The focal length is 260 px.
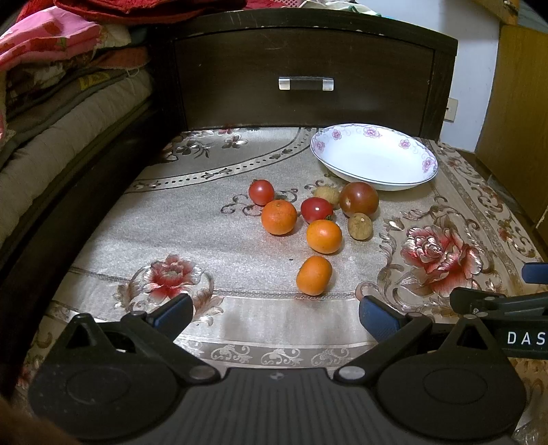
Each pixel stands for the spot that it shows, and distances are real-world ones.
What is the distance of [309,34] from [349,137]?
0.601 feet

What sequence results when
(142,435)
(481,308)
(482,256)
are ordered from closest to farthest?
(142,435) → (481,308) → (482,256)

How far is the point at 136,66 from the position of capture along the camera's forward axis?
1.023 feet

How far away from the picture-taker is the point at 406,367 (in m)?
0.056

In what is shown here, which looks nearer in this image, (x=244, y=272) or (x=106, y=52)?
(x=244, y=272)

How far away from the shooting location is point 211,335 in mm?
176

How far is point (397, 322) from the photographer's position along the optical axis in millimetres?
96

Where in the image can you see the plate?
(404, 180)

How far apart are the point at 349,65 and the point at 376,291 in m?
0.354

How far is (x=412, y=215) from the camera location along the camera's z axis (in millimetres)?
264

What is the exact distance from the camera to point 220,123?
1.402 ft

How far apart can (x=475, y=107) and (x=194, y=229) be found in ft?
3.352

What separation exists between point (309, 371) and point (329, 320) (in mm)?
130

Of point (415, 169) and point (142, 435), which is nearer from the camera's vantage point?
point (142, 435)

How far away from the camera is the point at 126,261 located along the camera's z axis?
0.225 metres

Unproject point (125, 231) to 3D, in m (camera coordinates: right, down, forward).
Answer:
(-0.173, -0.007, 0.257)

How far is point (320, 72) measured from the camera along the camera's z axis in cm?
34.9

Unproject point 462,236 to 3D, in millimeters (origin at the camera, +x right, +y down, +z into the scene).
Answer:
(214, -2, 234)
